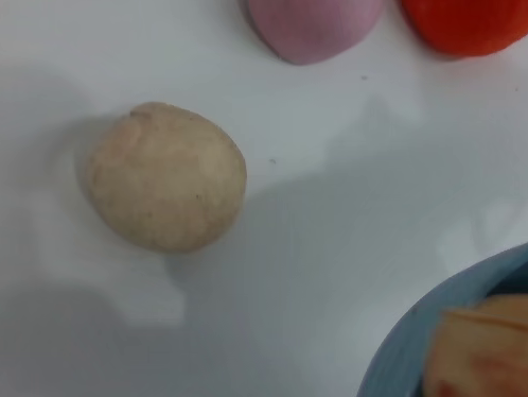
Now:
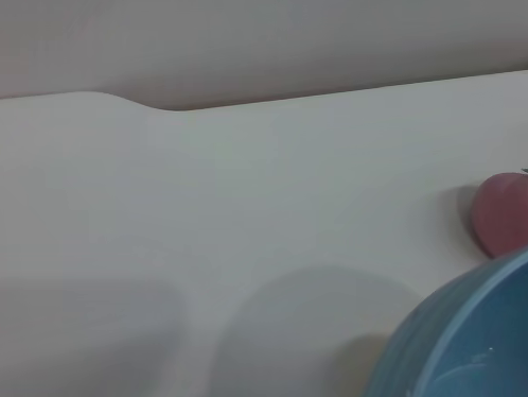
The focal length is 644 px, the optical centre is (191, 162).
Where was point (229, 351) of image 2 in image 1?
out of view
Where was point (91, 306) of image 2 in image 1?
out of view
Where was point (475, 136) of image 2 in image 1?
out of view
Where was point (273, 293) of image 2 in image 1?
out of view
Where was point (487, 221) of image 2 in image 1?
out of view
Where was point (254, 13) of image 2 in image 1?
out of view
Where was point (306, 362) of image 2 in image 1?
[14, 145]
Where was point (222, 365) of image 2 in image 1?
out of view
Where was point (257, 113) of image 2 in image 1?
out of view
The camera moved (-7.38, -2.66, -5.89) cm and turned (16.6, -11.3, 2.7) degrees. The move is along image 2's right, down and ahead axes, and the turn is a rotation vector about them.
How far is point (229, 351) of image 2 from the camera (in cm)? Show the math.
Match in image 1: out of view, so can't triangulate
Depth: about 31.3 cm
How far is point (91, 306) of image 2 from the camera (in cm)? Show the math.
Match in image 1: out of view, so can't triangulate
Depth: about 31.3 cm
